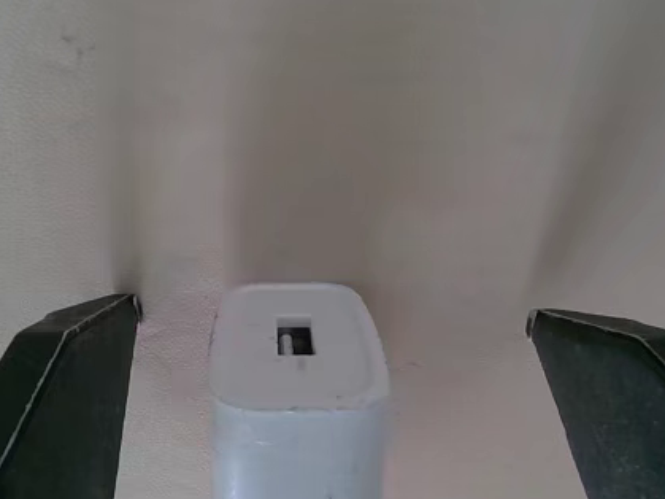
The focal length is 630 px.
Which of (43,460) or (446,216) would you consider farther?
(446,216)

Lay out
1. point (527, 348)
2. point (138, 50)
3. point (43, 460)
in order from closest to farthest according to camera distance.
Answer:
point (43, 460), point (138, 50), point (527, 348)

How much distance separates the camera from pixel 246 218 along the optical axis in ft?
0.324

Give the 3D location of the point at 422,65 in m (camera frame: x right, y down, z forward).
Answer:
(0.013, -0.027, 0.093)

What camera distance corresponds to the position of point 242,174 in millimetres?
96

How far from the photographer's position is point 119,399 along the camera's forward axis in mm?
83

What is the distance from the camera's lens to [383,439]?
85 mm

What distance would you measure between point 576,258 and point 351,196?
4.1 cm

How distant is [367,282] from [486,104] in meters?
0.034

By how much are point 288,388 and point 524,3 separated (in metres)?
0.063

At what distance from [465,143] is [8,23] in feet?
0.224

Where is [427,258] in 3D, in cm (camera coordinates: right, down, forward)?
(1.6, 0.1, 10.5)

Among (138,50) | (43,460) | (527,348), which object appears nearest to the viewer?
(43,460)

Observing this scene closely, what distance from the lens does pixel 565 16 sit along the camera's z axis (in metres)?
0.094

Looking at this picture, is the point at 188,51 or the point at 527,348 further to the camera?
the point at 527,348

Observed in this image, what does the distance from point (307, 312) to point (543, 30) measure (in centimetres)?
5.4

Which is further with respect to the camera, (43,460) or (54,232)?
(54,232)

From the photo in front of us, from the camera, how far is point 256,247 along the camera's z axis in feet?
0.331

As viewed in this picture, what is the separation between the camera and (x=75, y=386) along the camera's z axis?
7.0cm

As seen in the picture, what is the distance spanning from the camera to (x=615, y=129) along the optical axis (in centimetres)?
10.1

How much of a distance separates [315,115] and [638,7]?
50 mm

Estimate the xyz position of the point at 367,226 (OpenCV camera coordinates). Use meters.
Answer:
(0.005, -0.004, 0.102)

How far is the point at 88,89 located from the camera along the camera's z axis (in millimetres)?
88
